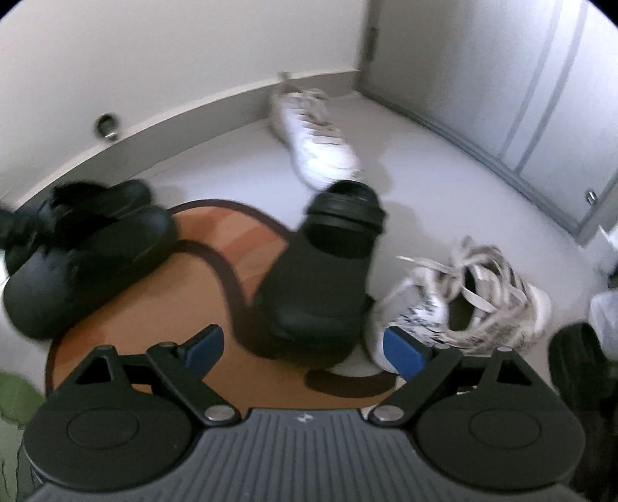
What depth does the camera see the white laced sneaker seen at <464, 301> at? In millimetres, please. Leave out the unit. 244
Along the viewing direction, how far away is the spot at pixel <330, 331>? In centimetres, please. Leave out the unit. 22.6
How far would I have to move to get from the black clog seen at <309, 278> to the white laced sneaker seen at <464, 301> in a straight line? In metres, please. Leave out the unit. 0.149
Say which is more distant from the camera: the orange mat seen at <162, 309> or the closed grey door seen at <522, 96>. closed grey door
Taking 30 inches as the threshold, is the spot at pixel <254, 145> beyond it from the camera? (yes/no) no
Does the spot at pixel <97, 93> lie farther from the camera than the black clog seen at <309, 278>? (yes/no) yes
